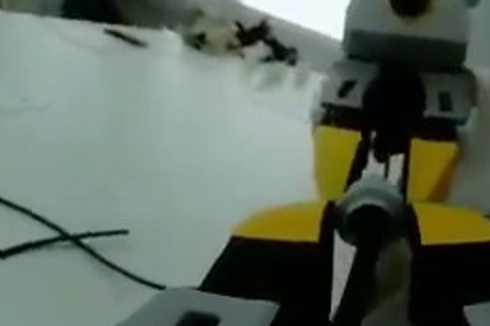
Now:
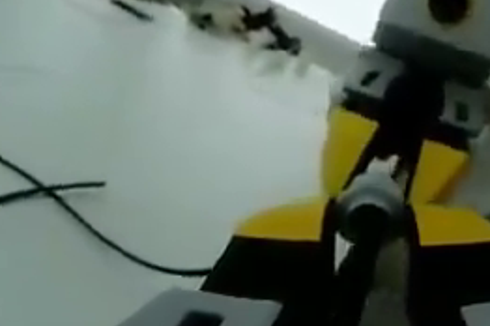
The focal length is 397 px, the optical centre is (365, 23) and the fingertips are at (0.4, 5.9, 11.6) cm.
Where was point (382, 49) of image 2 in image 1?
[352, 56]
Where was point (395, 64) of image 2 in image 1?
[369, 69]
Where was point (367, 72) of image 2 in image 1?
[343, 82]
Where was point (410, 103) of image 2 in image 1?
[391, 105]
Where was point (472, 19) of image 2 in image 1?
[436, 8]
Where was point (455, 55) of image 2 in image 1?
[426, 46]
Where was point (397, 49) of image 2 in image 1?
[367, 53]
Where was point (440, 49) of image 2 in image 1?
[410, 44]
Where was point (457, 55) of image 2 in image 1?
[428, 46]
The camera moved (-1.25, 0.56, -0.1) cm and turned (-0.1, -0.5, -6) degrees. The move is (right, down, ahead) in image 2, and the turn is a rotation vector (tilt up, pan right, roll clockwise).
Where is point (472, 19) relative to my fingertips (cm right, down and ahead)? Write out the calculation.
Same point in image 1: (436, 8)
Lens distortion: too large to triangulate
Depth by eye ≈ 23.4 cm
Right of the camera = (x - centre x) * depth / focal length = (472 - 365) * 23.4 / 397 = 6.3 cm
Down from the camera = (y - centre y) * depth / focal length = (19 - 23) * 23.4 / 397 = -0.2 cm
Offset = (right, down, depth) - fingertips = (6.3, -0.2, 23.4) - (0.4, 5.9, 11.6) = (5.9, -6.1, 11.8) cm
Would the fingertips close on that exact spot? no
